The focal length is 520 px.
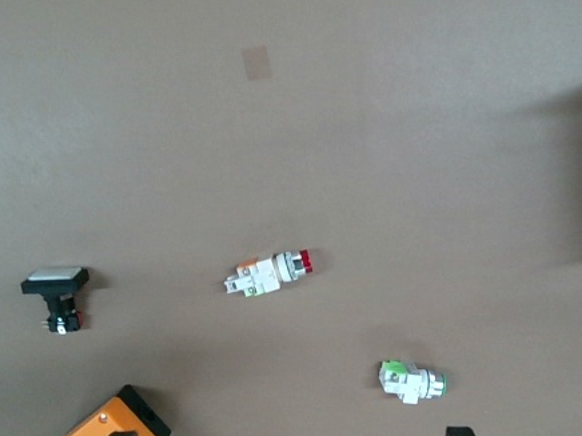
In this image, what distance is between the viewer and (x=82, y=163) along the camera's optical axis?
20.04 inches

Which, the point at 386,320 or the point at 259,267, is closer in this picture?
the point at 259,267

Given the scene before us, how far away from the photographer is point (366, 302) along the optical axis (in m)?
0.516

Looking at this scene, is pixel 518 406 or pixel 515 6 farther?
pixel 518 406

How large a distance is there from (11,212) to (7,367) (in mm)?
157

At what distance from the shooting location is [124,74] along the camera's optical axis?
500 mm

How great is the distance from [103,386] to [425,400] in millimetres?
332

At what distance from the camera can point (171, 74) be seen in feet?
1.637

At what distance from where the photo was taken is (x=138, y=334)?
1.720 ft

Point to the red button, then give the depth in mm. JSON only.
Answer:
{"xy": [272, 274], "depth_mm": 482}

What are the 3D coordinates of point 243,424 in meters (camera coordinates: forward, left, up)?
(0.531, 0.049, -0.215)

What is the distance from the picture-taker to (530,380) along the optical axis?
1.705 feet

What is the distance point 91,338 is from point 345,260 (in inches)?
10.44

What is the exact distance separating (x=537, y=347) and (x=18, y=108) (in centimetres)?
56.4

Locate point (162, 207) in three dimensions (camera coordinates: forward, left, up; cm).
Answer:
(51.1, 12.4, 1.0)

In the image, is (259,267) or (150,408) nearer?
(259,267)

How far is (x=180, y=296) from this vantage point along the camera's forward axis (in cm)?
52.0

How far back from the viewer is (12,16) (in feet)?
1.631
